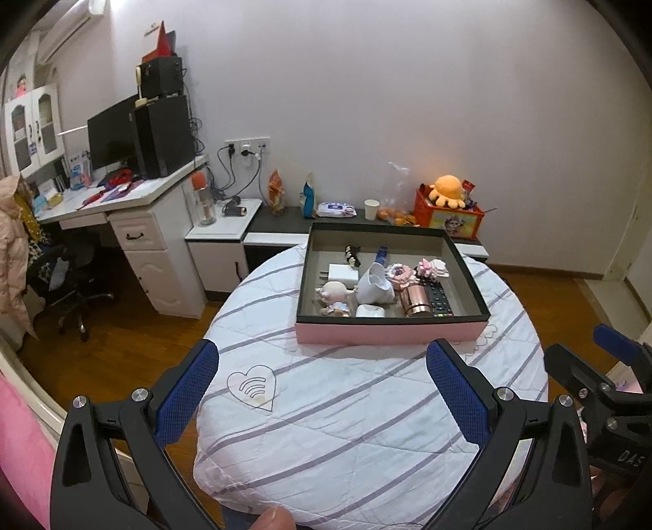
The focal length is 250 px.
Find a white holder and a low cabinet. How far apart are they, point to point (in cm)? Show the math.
White holder: at (377, 283), depth: about 38.6 cm
Low cabinet: at (285, 222), depth: about 120.1 cm
Offset in the image plane: about 35.6 cm
Depth offset = 120.1 - 38.6 = 81.5 cm
Distance = sqrt(offset in the image plane^2 + depth offset^2) = sqrt(35.6^2 + 81.5^2) = 88.9 cm
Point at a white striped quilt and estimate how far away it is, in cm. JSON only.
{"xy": [346, 427], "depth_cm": 24.6}
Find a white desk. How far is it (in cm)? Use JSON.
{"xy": [134, 195], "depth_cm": 78.5}
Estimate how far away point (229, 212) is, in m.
1.175
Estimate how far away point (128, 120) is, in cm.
85.5
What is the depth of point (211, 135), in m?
1.114
